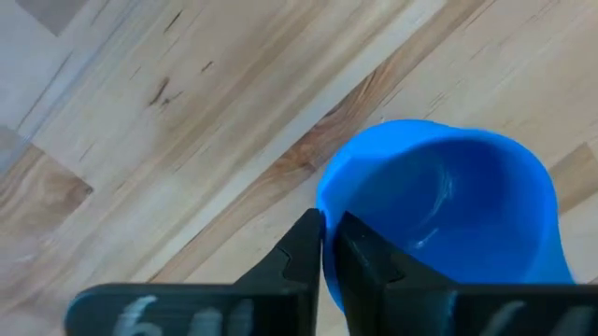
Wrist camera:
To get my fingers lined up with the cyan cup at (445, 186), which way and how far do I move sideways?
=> 51 millimetres to the right
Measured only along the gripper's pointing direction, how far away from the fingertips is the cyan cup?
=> Roughly 21 millimetres
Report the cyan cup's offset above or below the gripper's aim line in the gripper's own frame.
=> 6 millimetres up
